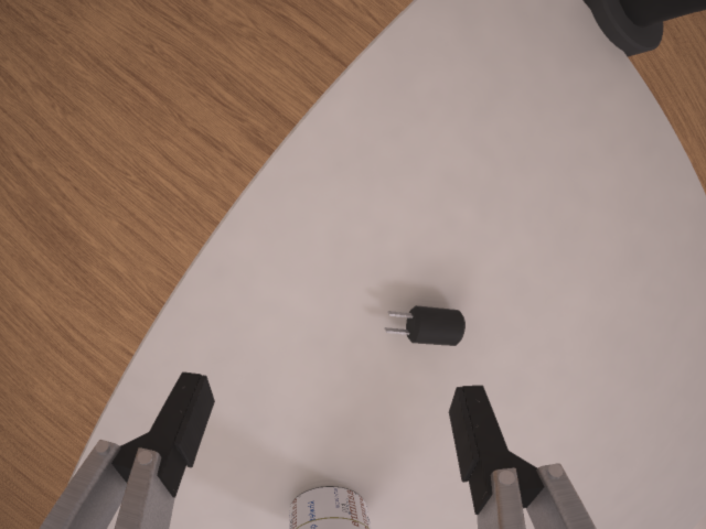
How far does the charger at x=431, y=325 lie from the point of view of this shot? Use millimeters.
~255 mm
Give the depth of the spot at x=429, y=190 relative to the camera. Use millimeters.
~259 mm
Say which is nearer to the lens: the spot at x=377, y=7 or the spot at x=483, y=267.
the spot at x=483, y=267
Does the spot at x=209, y=287 sit beyond the 100 mm mark from the camera?
yes
Distance to the spot at x=671, y=376 exceeds distance to the spot at x=493, y=158 by how much? Use millimeters.
~85 mm
What's the distance from my viewpoint to the spot at x=703, y=95? Use millimeters.
~1249 mm
How far off is the charger at x=431, y=325 from the spot at x=377, y=7? Use millimeters.
~1194 mm
